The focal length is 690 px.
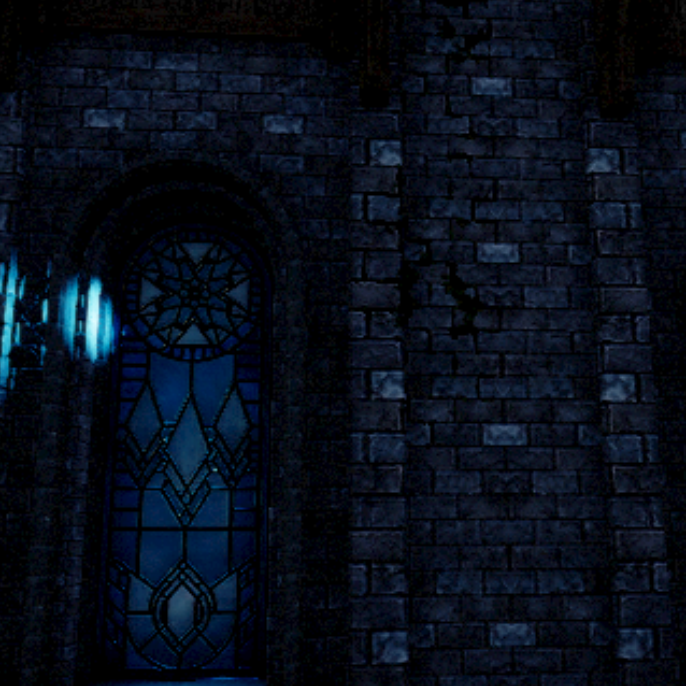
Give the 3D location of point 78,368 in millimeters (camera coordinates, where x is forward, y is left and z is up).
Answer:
(5261, 1973, -222)

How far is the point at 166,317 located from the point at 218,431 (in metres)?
1.06

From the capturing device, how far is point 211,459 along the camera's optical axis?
5552mm

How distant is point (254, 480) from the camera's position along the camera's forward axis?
5513 mm

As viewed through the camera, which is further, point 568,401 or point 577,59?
point 577,59

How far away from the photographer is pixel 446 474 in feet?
17.0

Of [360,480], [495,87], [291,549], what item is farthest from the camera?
[495,87]

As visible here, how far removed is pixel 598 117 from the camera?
6.00m

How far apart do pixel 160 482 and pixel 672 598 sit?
161 inches

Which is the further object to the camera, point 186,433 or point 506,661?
point 186,433

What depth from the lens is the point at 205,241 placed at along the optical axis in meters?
6.07

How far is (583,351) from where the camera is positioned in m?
5.49

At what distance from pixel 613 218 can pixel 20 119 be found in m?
4.84

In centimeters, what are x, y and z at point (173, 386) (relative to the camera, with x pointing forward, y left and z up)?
(571, 138, -38)

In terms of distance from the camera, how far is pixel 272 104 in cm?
600

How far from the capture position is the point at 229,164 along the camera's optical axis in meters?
5.52

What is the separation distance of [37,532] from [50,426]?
0.74m

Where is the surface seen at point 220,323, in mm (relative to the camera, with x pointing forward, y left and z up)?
(5873, 1016, 131)

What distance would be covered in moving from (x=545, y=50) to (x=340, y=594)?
193 inches

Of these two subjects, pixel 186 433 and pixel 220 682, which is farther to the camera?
pixel 186 433

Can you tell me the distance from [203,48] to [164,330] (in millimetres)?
2376

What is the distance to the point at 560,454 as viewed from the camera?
525 cm

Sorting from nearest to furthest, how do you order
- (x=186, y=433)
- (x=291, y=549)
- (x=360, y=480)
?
1. (x=291, y=549)
2. (x=360, y=480)
3. (x=186, y=433)
